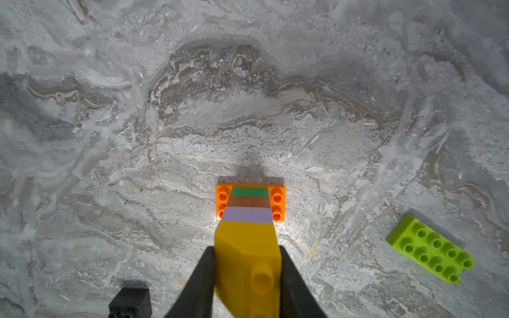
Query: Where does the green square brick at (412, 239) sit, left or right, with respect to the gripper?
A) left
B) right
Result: B) right
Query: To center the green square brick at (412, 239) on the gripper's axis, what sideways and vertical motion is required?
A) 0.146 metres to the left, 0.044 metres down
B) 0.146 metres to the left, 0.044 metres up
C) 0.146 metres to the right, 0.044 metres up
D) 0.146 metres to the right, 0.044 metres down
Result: D) 0.146 metres to the right, 0.044 metres down
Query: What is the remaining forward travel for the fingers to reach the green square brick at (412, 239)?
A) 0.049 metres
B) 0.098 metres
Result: A) 0.049 metres
